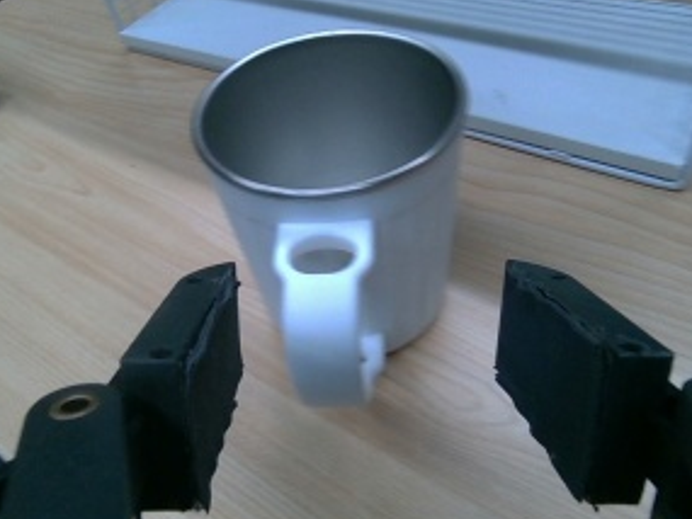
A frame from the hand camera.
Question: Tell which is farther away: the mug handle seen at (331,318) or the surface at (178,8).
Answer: surface at (178,8)

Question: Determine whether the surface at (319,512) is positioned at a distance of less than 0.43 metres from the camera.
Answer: yes

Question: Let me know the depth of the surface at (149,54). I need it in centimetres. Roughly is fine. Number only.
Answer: 40

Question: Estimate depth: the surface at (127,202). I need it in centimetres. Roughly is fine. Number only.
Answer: 30

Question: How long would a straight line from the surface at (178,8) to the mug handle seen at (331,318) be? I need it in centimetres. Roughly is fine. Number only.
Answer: 38

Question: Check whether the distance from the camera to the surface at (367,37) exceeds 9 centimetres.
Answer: yes

